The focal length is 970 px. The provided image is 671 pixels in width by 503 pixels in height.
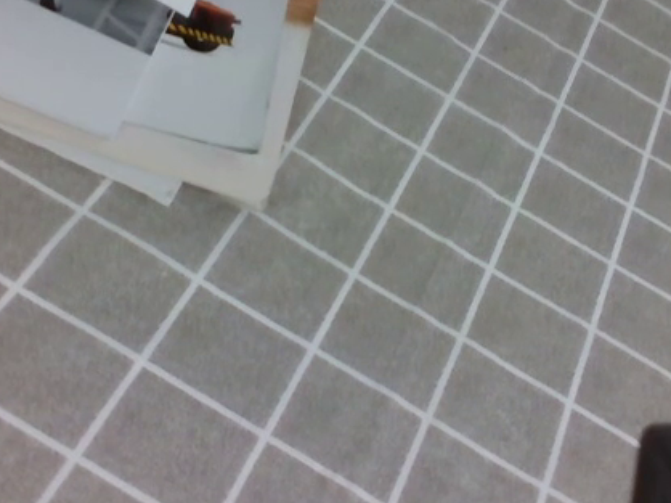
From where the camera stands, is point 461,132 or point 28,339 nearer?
point 28,339

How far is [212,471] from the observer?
0.311 metres

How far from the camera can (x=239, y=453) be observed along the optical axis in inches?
12.49

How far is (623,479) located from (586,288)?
80 mm

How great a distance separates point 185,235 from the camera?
13.79 inches

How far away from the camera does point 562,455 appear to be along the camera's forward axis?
359mm

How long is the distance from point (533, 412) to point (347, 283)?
0.084 meters

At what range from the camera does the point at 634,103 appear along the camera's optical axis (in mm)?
477

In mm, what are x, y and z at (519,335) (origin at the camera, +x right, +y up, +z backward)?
(71, -32, -381)

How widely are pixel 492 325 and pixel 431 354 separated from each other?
3.2 cm

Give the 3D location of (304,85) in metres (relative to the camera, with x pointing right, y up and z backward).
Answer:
(-0.013, 0.070, -0.408)

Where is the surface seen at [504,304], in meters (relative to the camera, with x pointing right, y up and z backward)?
(0.067, -0.021, -0.386)

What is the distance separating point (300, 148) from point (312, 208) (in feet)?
0.093

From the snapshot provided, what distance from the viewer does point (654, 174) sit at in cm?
45.6

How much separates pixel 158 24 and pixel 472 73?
0.149m

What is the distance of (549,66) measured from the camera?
47.1 cm

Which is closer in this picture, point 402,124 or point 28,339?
point 28,339

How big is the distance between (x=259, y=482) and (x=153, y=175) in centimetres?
11.8

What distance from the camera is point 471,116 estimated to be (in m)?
0.435

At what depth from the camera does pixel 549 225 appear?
416 mm

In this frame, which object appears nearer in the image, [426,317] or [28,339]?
[28,339]
